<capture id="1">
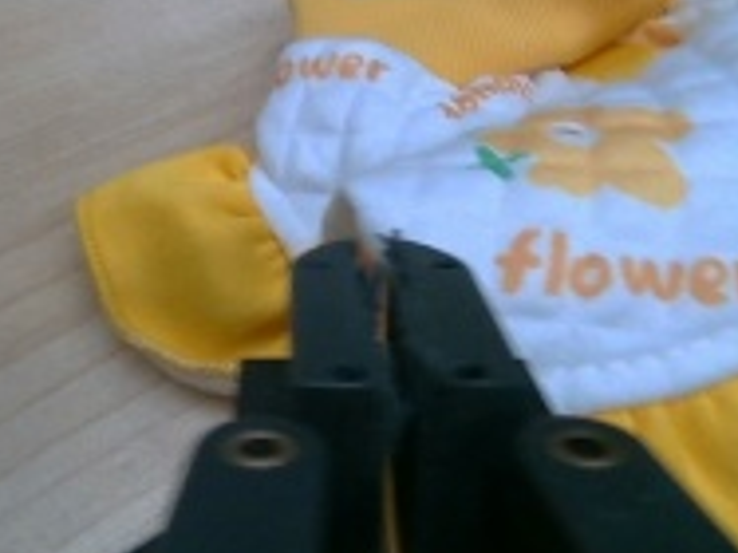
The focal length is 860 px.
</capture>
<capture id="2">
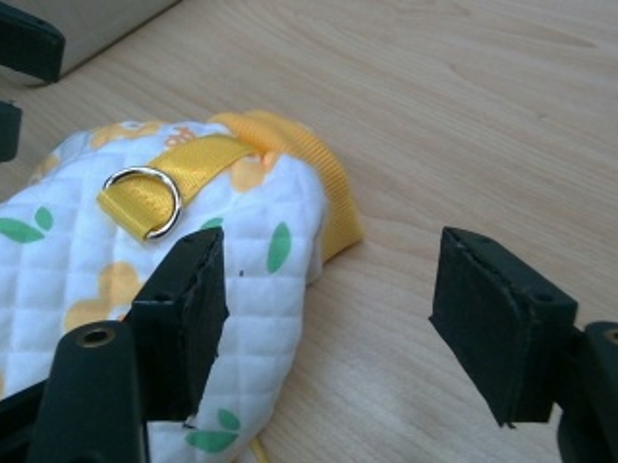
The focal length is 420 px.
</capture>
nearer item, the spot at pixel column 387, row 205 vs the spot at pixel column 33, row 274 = spot at pixel column 33, row 274
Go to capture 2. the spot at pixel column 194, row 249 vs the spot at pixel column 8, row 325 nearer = spot at pixel column 194, row 249
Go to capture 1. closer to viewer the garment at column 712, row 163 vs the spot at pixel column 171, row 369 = garment at column 712, row 163
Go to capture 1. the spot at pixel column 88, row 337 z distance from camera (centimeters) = 15
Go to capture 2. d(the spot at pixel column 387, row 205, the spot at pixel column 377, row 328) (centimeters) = 6
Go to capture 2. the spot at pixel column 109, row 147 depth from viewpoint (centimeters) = 14
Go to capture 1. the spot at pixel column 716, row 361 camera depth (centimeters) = 10
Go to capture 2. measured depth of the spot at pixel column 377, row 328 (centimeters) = 16
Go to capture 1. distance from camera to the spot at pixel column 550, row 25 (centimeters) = 19
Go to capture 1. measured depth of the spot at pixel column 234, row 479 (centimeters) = 7
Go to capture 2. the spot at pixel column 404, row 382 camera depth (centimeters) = 15
